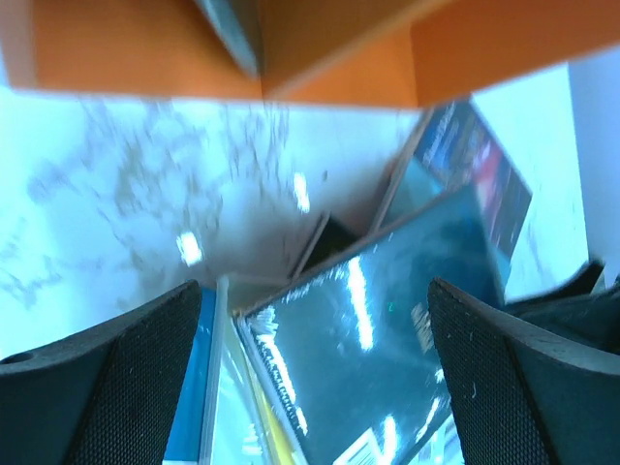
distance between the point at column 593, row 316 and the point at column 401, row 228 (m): 0.143
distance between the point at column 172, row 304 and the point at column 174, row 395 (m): 0.029
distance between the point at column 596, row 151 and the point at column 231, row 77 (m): 0.657
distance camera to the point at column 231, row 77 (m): 0.280
